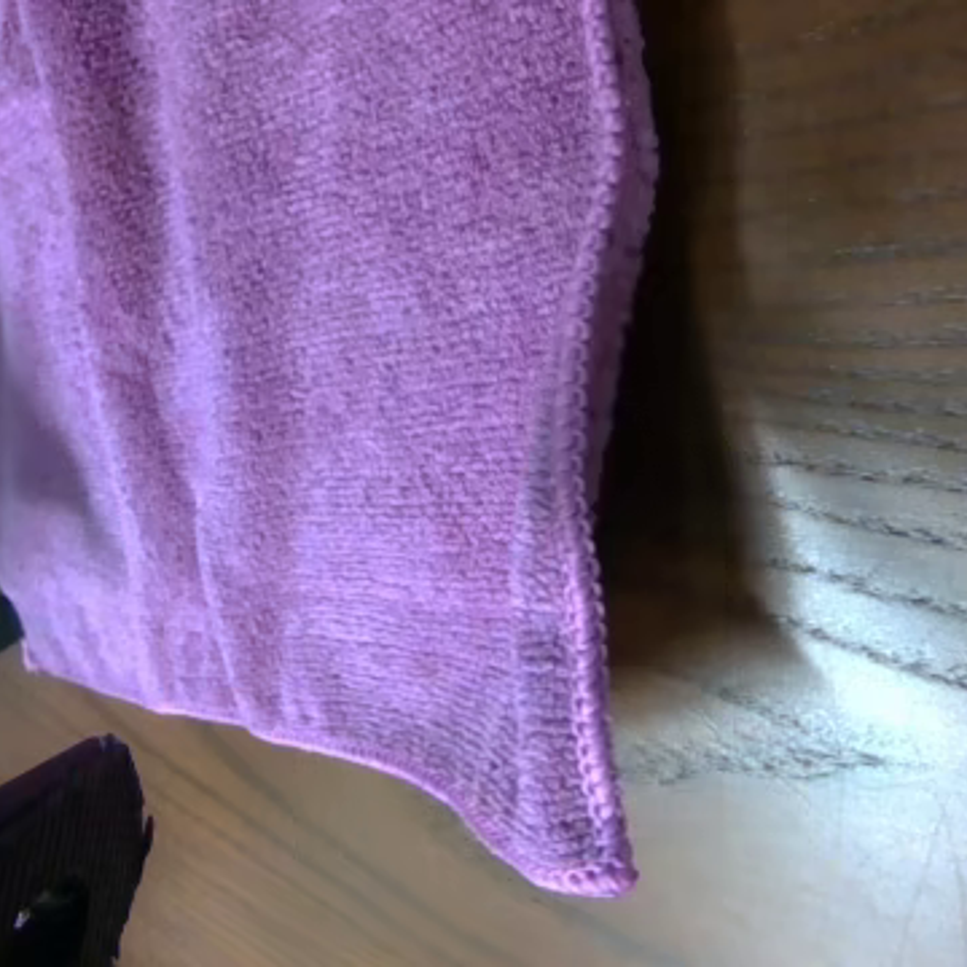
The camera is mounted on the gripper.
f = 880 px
I need to line up with the purple cloth at pixel column 261, row 218. How far sideways, in centimeters? Count right as positive. Answer: -5.4
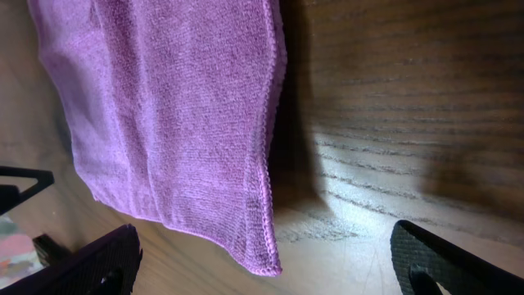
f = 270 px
I need to line up with the purple cloth at pixel column 166, row 68. How far sideways, in centimeters? Use signs: + is right. Answer: -5.9
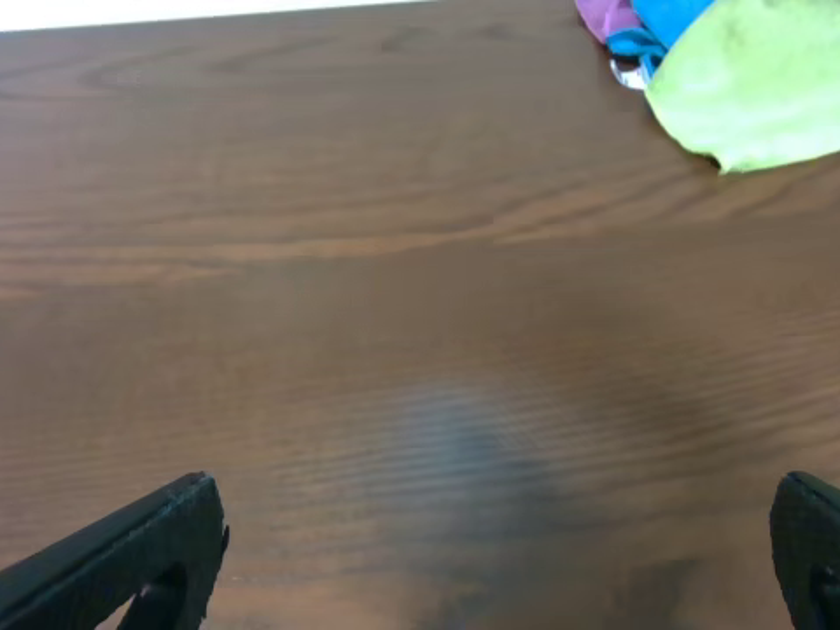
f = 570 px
I need to line up with the lime-green cloth at pixel column 783, row 76. How far sideways, in centimeters? Count right as positive. Answer: +20.3
